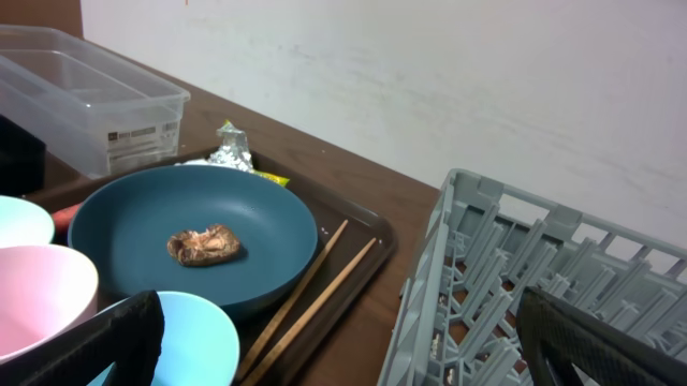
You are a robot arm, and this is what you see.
- Would rotating the camera to the left push the bowl at [48, 273] further from the centre of view?
Options: yes | no
- no
- Suppose the picture is rotated 180 degrees. Which side of the gripper would the chopstick at [284, 341] then be on, left or right?
Options: left | right
- right
